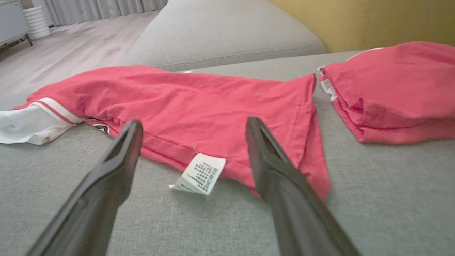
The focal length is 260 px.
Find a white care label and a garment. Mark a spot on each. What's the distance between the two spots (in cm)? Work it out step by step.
White care label: at (198, 180), depth ≈ 19.8 cm
Garment: at (416, 92), depth ≈ 22.7 cm
Difference across the image ≈ 21.2 cm
Depth difference = 22.7 − 19.8 = 2.9 cm
Total distance = √(difference across the image² + depth difference²) = √(21.2² + 2.9²) = 21.4 cm
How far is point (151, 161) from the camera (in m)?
0.248
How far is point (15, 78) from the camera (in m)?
1.880
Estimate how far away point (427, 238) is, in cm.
15.8
